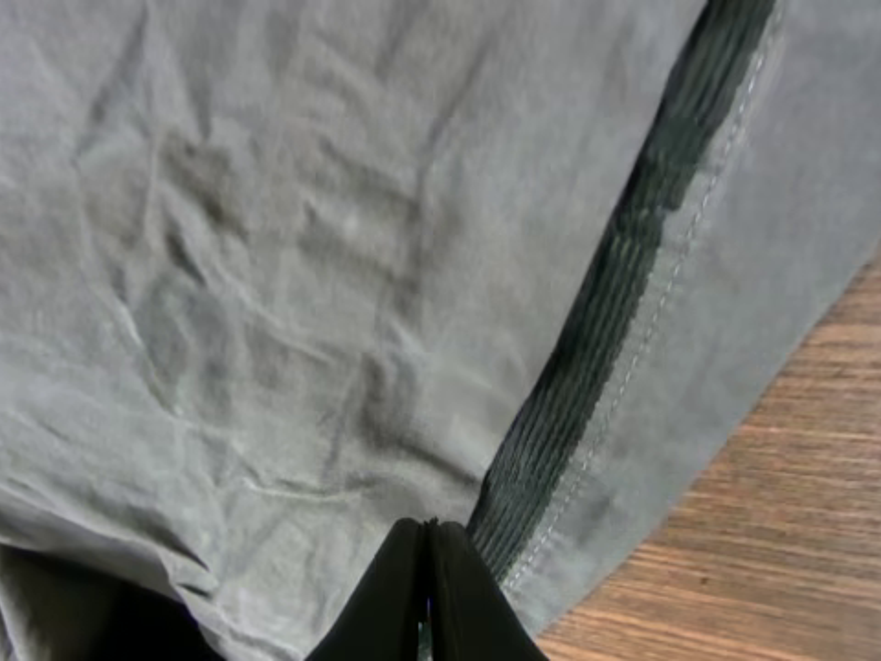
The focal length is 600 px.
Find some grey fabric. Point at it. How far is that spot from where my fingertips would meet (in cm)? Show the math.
Where the fingertips would meet: at (426, 547), depth ≈ 9.5 cm
Grey fabric: at (867, 65), depth ≈ 7.2 cm
Ahead = object depth - fingertip depth = 7.2 - 9.5 = -2.3 cm
Right of the fingertips ≈ 5.4 cm
Down from the fingertips ≈ -6.7 cm
Total distance = √(ahead² + right² + down²) = √((-2.3)² + 5.4² + (-6.7)²) = 8.9 cm
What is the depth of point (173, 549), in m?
0.170
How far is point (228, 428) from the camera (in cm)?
14.2
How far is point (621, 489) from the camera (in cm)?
10.8
